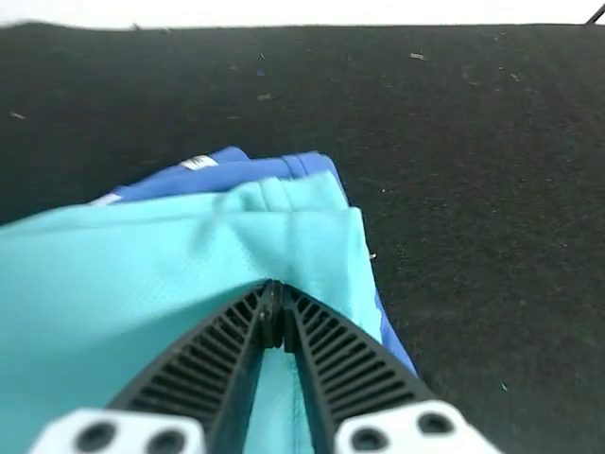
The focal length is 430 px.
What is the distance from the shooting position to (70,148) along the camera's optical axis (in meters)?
0.192

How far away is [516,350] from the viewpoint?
7.42 inches

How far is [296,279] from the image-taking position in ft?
0.439

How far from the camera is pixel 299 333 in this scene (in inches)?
4.20

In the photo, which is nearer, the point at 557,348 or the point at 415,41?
the point at 557,348

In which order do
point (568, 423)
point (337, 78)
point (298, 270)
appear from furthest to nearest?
point (337, 78) → point (568, 423) → point (298, 270)

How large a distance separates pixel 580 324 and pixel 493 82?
14.8cm

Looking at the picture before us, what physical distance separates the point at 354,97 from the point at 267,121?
52mm

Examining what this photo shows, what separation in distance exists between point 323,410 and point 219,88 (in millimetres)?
183

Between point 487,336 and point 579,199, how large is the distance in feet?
0.342

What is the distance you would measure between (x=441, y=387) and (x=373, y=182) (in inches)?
3.89

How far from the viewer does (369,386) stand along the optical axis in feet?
0.290

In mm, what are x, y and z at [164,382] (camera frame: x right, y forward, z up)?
(-31, 89, -32)

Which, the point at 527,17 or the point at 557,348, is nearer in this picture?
the point at 557,348

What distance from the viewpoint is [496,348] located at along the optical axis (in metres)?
0.187

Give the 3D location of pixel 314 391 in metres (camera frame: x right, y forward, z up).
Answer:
(0.000, 0.089, -0.034)

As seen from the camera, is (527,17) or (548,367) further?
(527,17)

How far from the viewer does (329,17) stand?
0.266m

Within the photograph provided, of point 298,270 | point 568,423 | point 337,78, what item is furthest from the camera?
point 337,78

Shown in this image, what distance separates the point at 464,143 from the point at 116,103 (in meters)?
0.181

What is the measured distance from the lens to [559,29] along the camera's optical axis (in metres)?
0.300

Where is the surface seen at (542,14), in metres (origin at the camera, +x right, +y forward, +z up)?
(0.165, 0.308, 0.154)

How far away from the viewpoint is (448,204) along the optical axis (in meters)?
0.216
